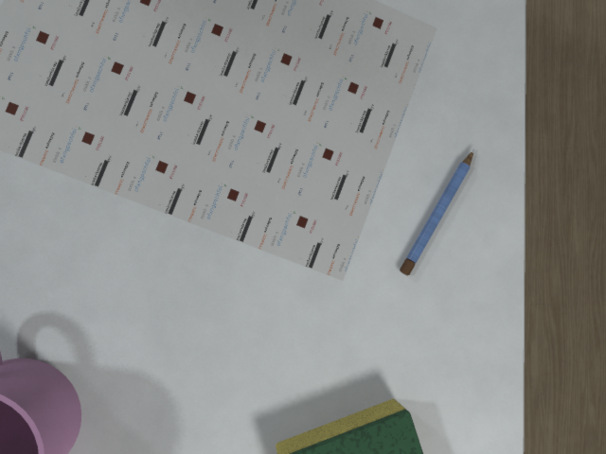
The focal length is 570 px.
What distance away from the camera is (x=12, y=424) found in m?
0.385

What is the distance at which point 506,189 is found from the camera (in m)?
0.445

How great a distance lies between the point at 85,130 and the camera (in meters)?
0.401

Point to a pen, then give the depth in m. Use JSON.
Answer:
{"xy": [436, 215], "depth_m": 0.427}

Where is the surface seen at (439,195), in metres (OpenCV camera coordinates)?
(0.106, -0.025, 0.437)

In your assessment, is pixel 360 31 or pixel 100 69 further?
pixel 360 31

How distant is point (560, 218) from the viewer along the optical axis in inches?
45.56

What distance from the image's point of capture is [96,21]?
0.405 meters

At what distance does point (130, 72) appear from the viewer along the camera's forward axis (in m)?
0.407

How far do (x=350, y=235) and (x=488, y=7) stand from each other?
0.213m

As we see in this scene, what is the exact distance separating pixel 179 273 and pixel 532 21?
1.046 metres

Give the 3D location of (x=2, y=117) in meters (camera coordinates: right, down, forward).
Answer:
(-0.209, -0.076, 0.394)

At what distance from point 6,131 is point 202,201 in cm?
14.3

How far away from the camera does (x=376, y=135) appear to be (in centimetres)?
43.1

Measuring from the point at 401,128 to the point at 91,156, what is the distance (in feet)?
0.755

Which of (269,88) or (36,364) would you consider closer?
(36,364)

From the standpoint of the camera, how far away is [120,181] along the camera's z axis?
1.324 ft
